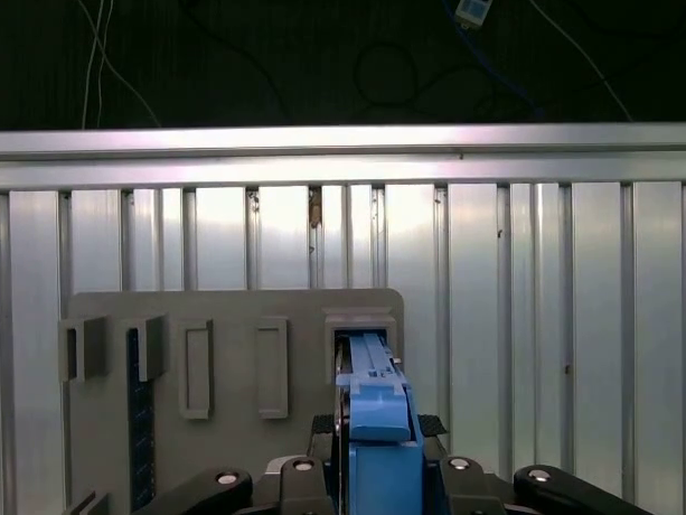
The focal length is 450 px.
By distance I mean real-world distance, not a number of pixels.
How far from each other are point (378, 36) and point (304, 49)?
186 millimetres

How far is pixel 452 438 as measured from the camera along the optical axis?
0.279 metres

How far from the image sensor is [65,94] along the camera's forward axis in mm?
1118

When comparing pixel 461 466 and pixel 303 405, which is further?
pixel 303 405

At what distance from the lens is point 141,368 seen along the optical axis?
0.250 metres

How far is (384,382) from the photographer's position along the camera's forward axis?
0.143m

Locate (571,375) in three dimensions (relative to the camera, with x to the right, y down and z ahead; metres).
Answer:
(0.147, 0.076, 0.282)

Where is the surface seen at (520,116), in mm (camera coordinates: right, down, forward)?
(444, -351, 1107)

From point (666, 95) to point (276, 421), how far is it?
1303 mm

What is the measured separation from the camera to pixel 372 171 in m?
0.282

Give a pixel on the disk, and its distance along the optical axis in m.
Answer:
[370, 376], 0.151 m

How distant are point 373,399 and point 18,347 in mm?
263

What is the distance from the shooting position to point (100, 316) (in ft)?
0.890

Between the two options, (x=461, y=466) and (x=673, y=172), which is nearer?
(x=461, y=466)

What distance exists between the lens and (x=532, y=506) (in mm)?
111

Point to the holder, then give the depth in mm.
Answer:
(225, 311), 272 mm

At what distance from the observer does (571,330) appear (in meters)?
0.283

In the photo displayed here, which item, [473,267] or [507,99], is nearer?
[473,267]

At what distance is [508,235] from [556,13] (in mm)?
1100
